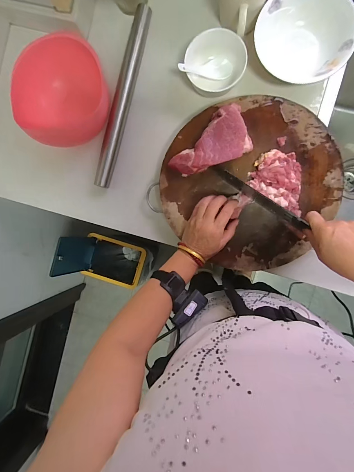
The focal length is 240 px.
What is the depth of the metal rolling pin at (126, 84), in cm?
51.3
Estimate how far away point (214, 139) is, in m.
0.434
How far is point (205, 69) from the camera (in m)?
0.462
